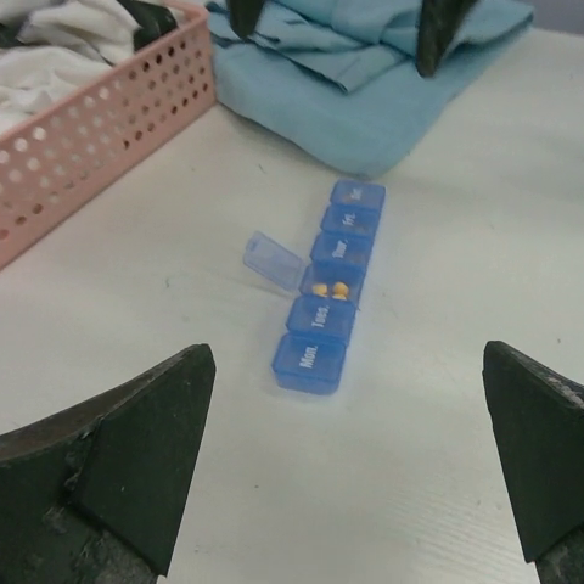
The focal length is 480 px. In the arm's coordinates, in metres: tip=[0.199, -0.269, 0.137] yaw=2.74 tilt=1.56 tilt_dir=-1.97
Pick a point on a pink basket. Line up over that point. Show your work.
Pink basket: pixel (34, 175)
Where the gripper would land: (360, 480)
Gap right in the picture ~ -0.225 m
Gap up in the picture ~ 0.193 m
Picture right, in the arm's axes = (cos(yaw), sin(yaw)) = (cos(2.74), sin(2.74)) = (-0.920, 0.391)
Picture up, in the arm's axes = (-sin(yaw), cos(yaw)) = (-0.391, -0.920)
Move = gap right * picture right + gap up * picture up = -0.225 * (-0.920, 0.391) + 0.193 * (-0.391, -0.920) = (0.132, -0.266) m
Goal = tip + move = (0.199, -0.269) + (0.132, -0.266) = (0.331, -0.535) m
Length of the move = sqrt(0.132**2 + (-0.266)**2) = 0.297 m
Lined up already (within 0.02 m)? 0.297 >= 0.02, so no
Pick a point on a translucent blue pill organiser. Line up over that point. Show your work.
Translucent blue pill organiser: pixel (310, 355)
Where the gripper would land: (360, 480)
Gap right in the picture ~ -0.026 m
Gap up in the picture ~ 0.062 m
Picture right, in the arm's axes = (cos(yaw), sin(yaw)) = (cos(2.74), sin(2.74)) = (-0.920, 0.391)
Picture up, in the arm's axes = (-sin(yaw), cos(yaw)) = (-0.391, -0.920)
Move = gap right * picture right + gap up * picture up = -0.026 * (-0.920, 0.391) + 0.062 * (-0.391, -0.920) = (0.000, -0.067) m
Goal = tip + move = (0.199, -0.269) + (0.000, -0.067) = (0.199, -0.336) m
Length of the move = sqrt(0.000**2 + (-0.067)**2) = 0.067 m
Lined up already (within 0.02 m)? 0.067 >= 0.02, so no
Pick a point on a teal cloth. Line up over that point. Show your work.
Teal cloth: pixel (324, 73)
Where the gripper would land: (360, 480)
Gap right in the picture ~ -0.029 m
Gap up in the picture ~ 0.379 m
Picture right, in the arm's axes = (cos(yaw), sin(yaw)) = (cos(2.74), sin(2.74)) = (-0.920, 0.391)
Picture up, in the arm's axes = (-sin(yaw), cos(yaw)) = (-0.391, -0.920)
Move = gap right * picture right + gap up * picture up = -0.029 * (-0.920, 0.391) + 0.379 * (-0.391, -0.920) = (-0.122, -0.360) m
Goal = tip + move = (0.199, -0.269) + (-0.122, -0.360) = (0.077, -0.629) m
Length of the move = sqrt((-0.122)**2 + (-0.360)**2) = 0.380 m
Lined up already (within 0.02 m)? 0.380 >= 0.02, so no
